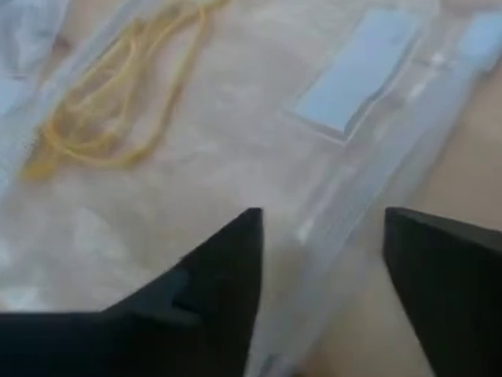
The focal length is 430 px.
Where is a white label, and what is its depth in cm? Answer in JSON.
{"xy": [347, 88], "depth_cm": 12.8}
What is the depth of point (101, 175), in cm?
15.1
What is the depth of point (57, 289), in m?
0.139
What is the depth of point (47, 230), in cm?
15.1
